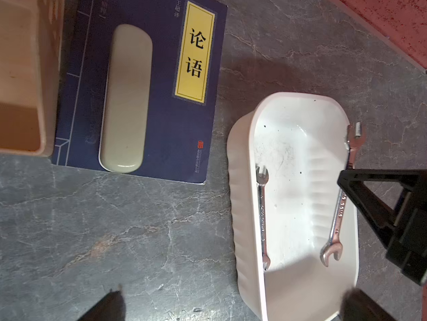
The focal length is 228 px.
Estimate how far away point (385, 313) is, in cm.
7.7
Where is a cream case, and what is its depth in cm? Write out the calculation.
Pixel: (125, 96)
Edges: (118, 173), (135, 26)
Span in pixels = √((135 − 118)² + (173 − 26)²) = 148 px
Actual span ≈ 10.6 cm
Depth = focal length × actual span ÷ span in pixels = 228 × 10.6 ÷ 148 = 16.3 cm
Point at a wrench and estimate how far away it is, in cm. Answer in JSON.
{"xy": [338, 212], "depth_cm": 26.9}
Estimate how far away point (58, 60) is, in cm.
17.9
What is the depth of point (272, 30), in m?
0.31
